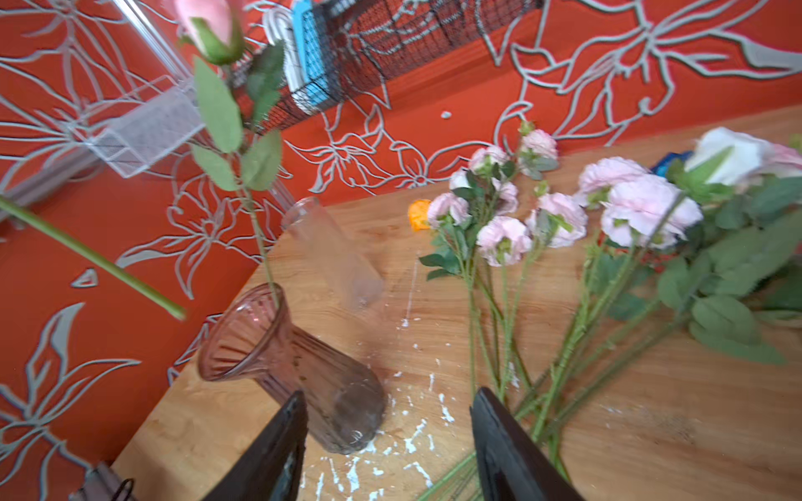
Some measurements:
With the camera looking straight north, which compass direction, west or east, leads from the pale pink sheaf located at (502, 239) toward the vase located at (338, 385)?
west
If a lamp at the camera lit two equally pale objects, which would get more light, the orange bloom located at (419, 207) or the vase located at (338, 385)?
the vase
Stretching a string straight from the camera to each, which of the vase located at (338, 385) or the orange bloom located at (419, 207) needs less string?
the vase
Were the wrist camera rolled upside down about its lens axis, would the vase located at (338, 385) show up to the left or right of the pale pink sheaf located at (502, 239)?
right
